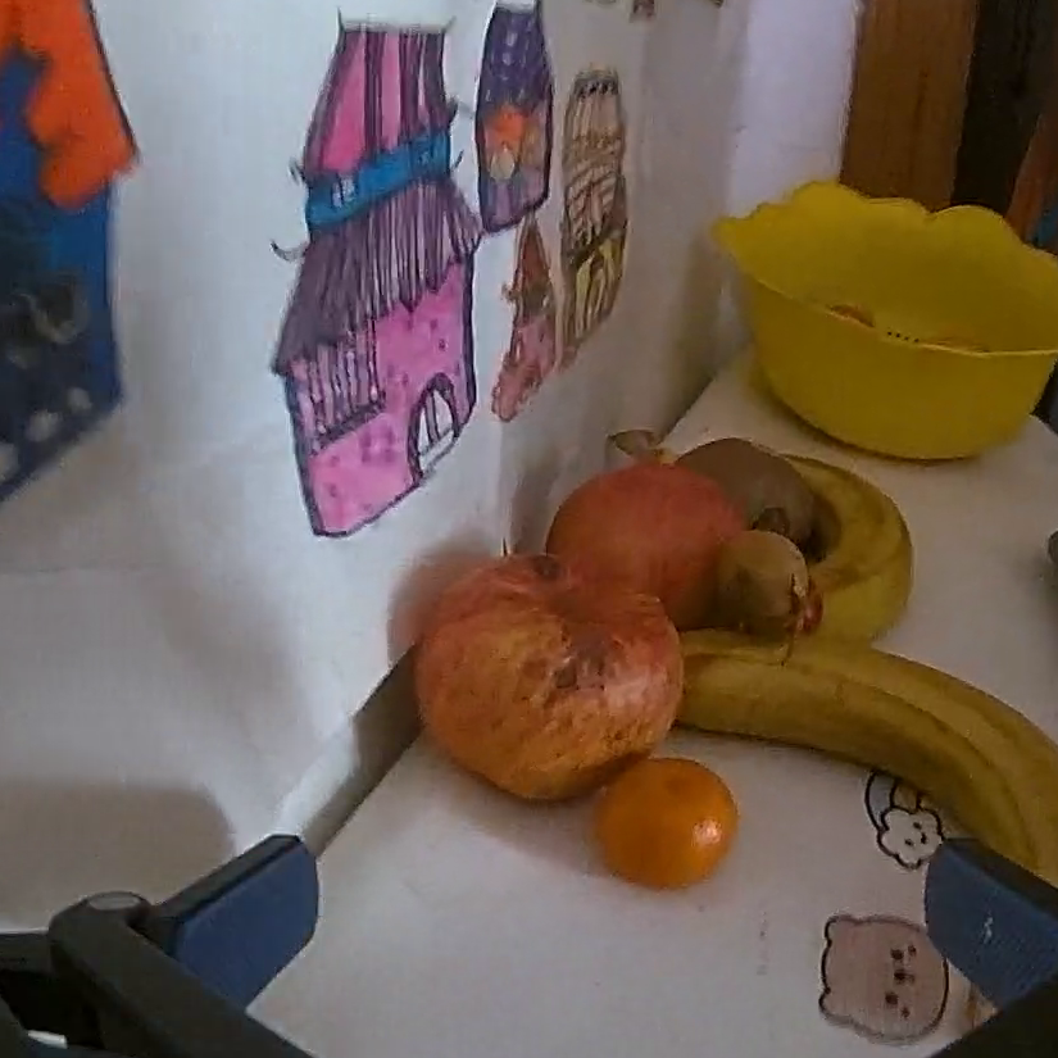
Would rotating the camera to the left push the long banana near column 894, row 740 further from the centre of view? Yes.
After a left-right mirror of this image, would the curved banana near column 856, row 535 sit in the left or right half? Left.
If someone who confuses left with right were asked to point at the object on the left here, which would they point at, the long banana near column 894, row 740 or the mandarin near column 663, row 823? The long banana.
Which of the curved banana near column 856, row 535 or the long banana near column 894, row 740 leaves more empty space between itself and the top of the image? The long banana.
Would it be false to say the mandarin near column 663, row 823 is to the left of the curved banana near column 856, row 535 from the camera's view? No.
